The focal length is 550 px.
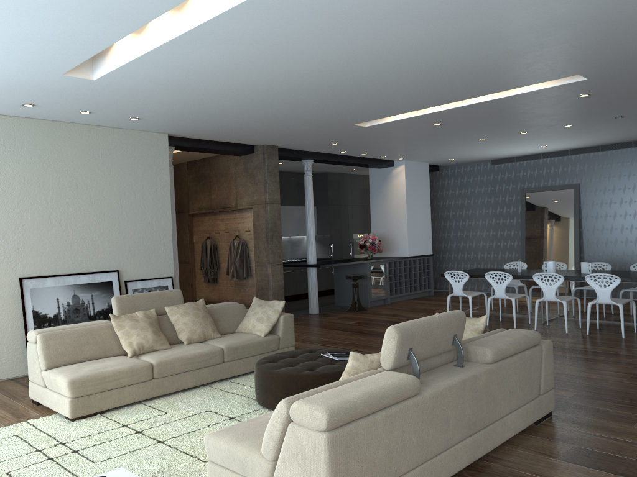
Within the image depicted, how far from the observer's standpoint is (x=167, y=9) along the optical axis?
11.8ft

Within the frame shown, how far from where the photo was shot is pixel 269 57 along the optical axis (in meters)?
4.64

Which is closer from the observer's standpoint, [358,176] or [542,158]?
[542,158]

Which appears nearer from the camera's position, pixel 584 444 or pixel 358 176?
pixel 584 444

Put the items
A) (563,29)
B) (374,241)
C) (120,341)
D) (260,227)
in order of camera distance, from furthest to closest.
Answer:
(374,241) > (260,227) > (120,341) > (563,29)

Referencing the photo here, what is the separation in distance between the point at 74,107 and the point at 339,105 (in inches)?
117

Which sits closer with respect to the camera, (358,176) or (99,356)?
(99,356)

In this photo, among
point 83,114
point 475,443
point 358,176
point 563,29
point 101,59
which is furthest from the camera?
point 358,176

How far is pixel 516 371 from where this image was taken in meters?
3.83

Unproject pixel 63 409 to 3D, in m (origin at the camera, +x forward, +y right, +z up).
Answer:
(4.64, -2.15, -1.44)

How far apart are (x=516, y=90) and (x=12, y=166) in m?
5.82

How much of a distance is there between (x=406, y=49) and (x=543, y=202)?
8011mm

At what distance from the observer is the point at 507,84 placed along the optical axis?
5832 mm

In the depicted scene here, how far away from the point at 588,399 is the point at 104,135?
6.19 meters

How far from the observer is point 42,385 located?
196 inches

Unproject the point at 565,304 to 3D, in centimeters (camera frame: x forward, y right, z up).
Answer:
(755, 338, -90)

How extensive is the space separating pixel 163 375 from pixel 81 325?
3.28 ft

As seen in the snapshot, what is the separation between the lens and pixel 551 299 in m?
7.67

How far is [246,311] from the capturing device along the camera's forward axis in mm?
6636

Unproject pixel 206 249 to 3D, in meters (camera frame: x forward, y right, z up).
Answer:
(10.37, -2.10, -0.22)

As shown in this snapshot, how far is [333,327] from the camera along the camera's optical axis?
881 cm

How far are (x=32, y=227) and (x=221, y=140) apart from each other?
3.08 meters

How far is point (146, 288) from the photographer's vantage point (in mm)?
7408
